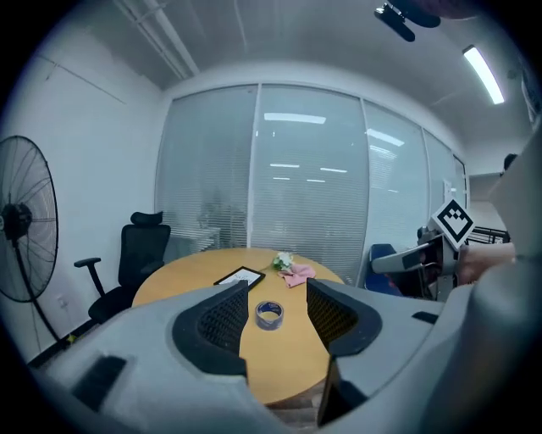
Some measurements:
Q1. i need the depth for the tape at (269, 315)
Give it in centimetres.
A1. 36.9 centimetres

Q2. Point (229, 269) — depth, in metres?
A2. 0.657 metres

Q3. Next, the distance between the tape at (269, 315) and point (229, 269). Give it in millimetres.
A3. 373 millimetres

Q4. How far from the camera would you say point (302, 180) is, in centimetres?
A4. 102.5 centimetres

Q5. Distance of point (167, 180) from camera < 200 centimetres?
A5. Yes

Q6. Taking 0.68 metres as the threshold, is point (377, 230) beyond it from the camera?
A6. Yes

